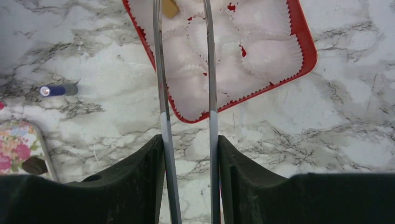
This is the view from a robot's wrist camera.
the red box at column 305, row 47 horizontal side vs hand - right
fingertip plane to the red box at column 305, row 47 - 144 millimetres
